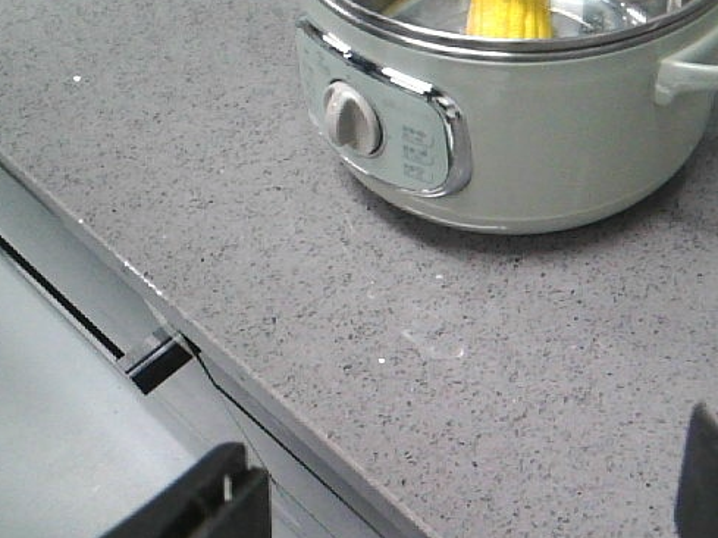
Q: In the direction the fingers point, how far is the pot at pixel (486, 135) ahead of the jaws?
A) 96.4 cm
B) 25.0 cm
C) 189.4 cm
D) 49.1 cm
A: B) 25.0 cm
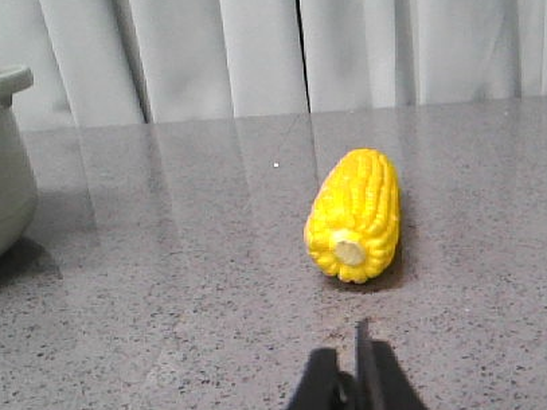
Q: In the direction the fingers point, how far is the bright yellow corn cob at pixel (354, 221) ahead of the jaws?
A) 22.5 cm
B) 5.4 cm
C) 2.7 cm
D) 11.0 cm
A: A) 22.5 cm
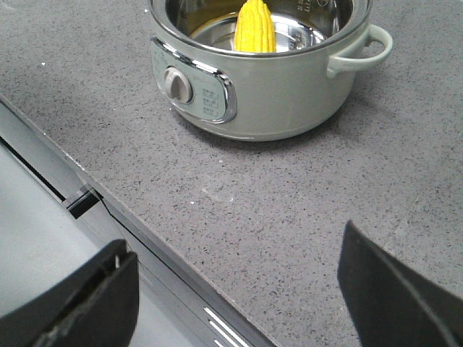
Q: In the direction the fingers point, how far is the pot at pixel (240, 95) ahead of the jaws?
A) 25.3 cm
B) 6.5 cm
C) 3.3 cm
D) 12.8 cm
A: A) 25.3 cm
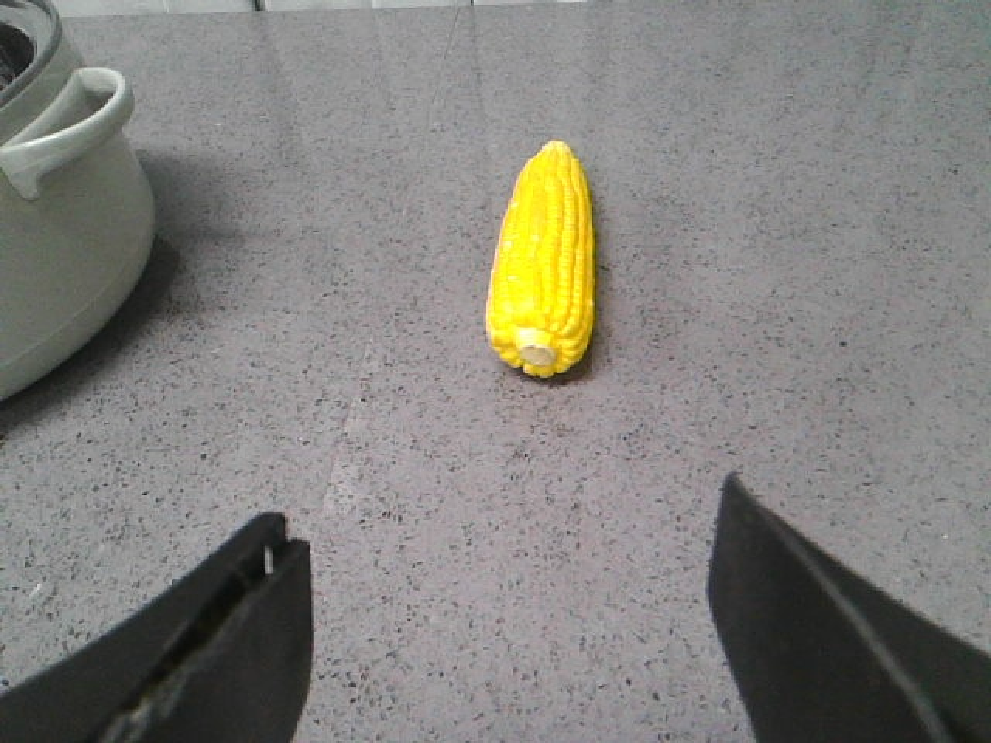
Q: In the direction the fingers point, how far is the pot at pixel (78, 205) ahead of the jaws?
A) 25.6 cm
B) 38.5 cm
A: A) 25.6 cm
